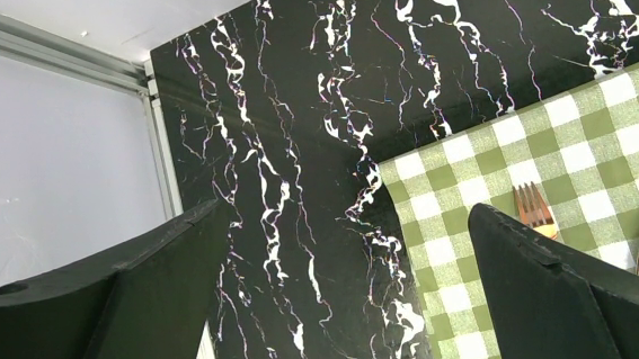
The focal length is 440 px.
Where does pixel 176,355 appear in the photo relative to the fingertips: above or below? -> Pixel 176,355 appears below the fingertips in the photo.
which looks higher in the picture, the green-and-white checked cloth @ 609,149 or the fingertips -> The green-and-white checked cloth @ 609,149 is higher in the picture.
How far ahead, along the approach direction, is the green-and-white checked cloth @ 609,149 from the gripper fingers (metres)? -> Looks like 0.184 m.
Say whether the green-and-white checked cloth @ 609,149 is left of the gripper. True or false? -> false
